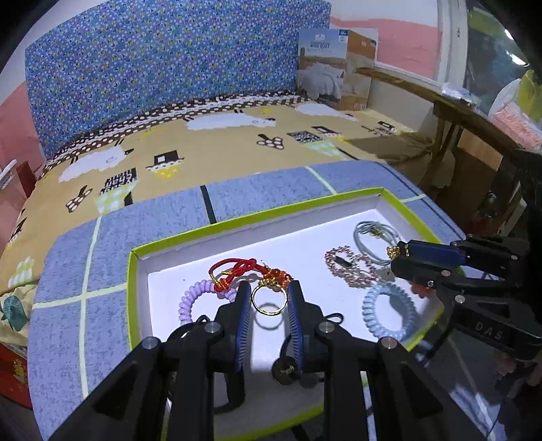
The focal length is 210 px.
viewer distance to the spot at pixel 388,331: 131mm
viewer distance to the spot at pixel 173,231: 203mm
viewer distance to the spot at pixel 390,110: 957mm
viewer distance to the spot at pixel 415,102: 783mm
viewer distance to the spot at pixel 377,346: 64mm
viewer distance to the spot at pixel 304,137: 591mm
camera-to-spot at pixel 234,121 distance: 717mm
